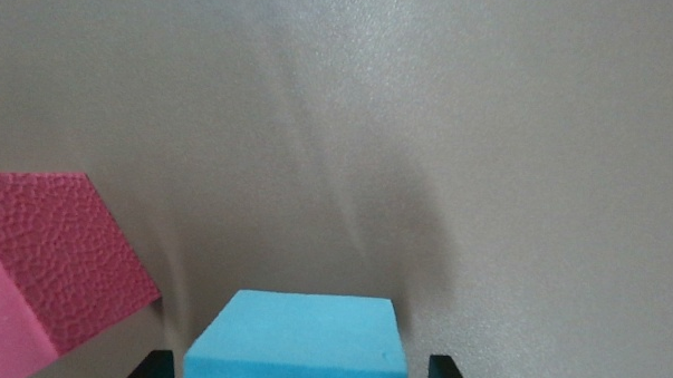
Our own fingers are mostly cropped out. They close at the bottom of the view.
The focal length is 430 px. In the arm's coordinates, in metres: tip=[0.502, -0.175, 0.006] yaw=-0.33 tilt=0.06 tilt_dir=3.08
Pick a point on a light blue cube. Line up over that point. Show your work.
Light blue cube: at (291, 360)
Spot straight below the gripper: (302, 376)
Error right in the image ≈ 0.003 m
Error up in the image ≈ 0.026 m
Image right, in the arm's axes = (cos(yaw), sin(yaw)) = (cos(-0.33), sin(-0.33)) = (0.946, -0.324)
Image up, in the arm's axes = (-sin(yaw), cos(yaw)) = (0.324, 0.946)
Move = error right × image right + error up × image up = 0.003 × (0.946, -0.324) + 0.026 × (0.324, 0.946) = (0.011, 0.024) m
Target = tip + move = (0.502, -0.175) + (0.011, 0.024) = (0.513, -0.151) m
Length of the move = √(0.011² + 0.024²) = 0.026 m
Lined up to begin with (within 0.02 m)? 0.026 ≥ 0.02, so no
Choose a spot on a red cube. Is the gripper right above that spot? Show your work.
Red cube: at (46, 265)
Spot straight below the gripper: (302, 376)
Error right in the image ≈ -0.072 m
Error up in the image ≈ 0.052 m
Image right, in the arm's axes = (cos(yaw), sin(yaw)) = (cos(-0.33), sin(-0.33)) = (0.946, -0.324)
Image up, in the arm's axes = (-sin(yaw), cos(yaw)) = (0.324, 0.946)
Move = error right × image right + error up × image up = -0.072 × (0.946, -0.324) + 0.052 × (0.324, 0.946) = (-0.051, 0.073) m
Target = tip + move = (0.502, -0.175) + (-0.051, 0.073) = (0.451, -0.102) m
Length of the move = √((-0.051)² + 0.073²) = 0.089 m
Lined up (within 0.02 m)? 0.089 ≥ 0.02, so no
